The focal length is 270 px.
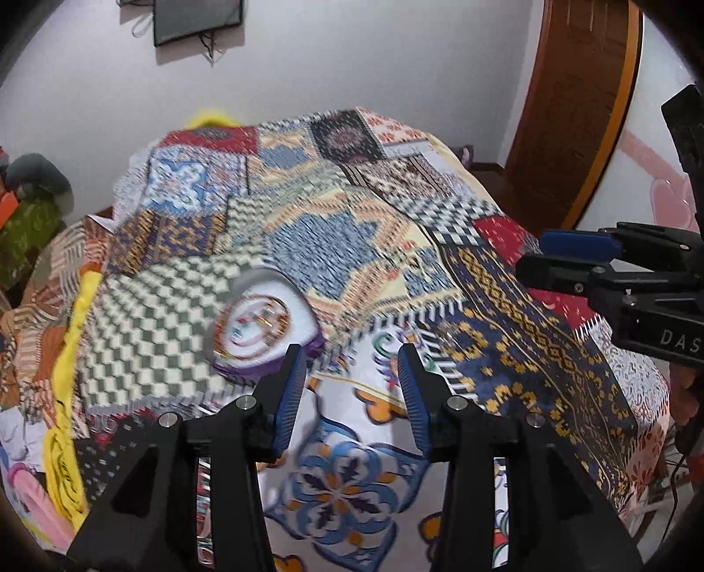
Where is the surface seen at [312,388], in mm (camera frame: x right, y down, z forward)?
(-32, 81, 198)

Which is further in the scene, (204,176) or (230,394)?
(204,176)

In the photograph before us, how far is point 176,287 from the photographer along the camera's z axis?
26.2 cm

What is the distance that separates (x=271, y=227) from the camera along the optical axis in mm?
324

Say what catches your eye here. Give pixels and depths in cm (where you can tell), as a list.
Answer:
- yellow cloth (70, 351)
- wooden door (576, 101)
- purple-walled jewelry box (263, 325): 21.1 cm

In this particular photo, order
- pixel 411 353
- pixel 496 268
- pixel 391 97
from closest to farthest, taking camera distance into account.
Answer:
pixel 411 353, pixel 496 268, pixel 391 97

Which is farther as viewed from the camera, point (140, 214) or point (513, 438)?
point (140, 214)

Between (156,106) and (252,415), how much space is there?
141.9cm

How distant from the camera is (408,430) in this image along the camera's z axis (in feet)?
0.495

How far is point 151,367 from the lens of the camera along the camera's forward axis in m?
0.193

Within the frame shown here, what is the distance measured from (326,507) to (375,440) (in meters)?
0.054

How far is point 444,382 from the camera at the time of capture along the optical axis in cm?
9.0

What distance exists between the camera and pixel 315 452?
149 millimetres

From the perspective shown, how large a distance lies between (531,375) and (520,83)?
222.8 cm

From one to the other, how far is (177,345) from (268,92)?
126.8 cm

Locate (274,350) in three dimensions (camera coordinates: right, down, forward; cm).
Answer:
(-6.0, 5.1, 19.8)

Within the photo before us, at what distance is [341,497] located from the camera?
0.396ft

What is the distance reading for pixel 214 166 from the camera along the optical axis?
44.2 cm
